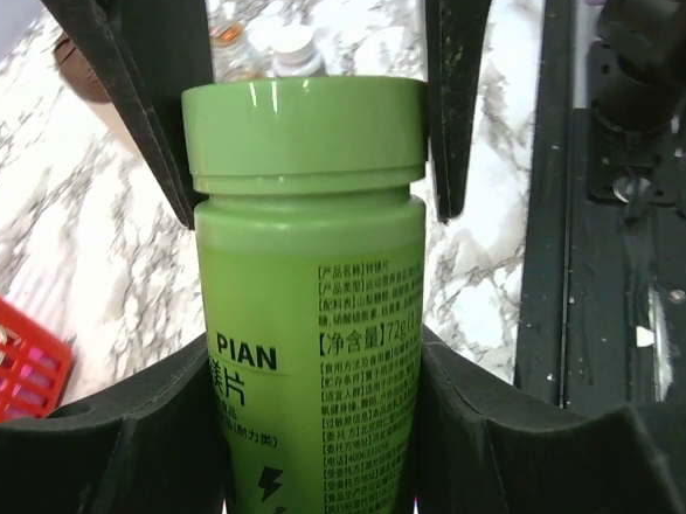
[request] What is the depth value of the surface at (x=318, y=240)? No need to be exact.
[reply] Relative to the camera, the surface at (x=318, y=240) sits at a depth of 74 mm.
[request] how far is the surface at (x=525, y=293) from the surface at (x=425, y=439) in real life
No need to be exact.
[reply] In the real scene, the surface at (x=425, y=439) and the surface at (x=525, y=293) are separated by 299 mm, point to point.
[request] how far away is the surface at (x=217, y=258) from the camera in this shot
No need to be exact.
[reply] As far as I can tell, the surface at (x=217, y=258) is 81 mm from the camera.
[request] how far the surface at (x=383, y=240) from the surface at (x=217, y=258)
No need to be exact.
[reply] The distance from the surface at (x=383, y=240) to the surface at (x=217, y=258) is 29 mm.
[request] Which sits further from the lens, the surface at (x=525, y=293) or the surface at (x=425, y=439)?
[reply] Between the surface at (x=425, y=439) and the surface at (x=525, y=293), the more distant from the lens is the surface at (x=525, y=293).
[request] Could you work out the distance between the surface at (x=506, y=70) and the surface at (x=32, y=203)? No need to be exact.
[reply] The straight-line distance between the surface at (x=506, y=70) and the surface at (x=32, y=203) is 533 mm.
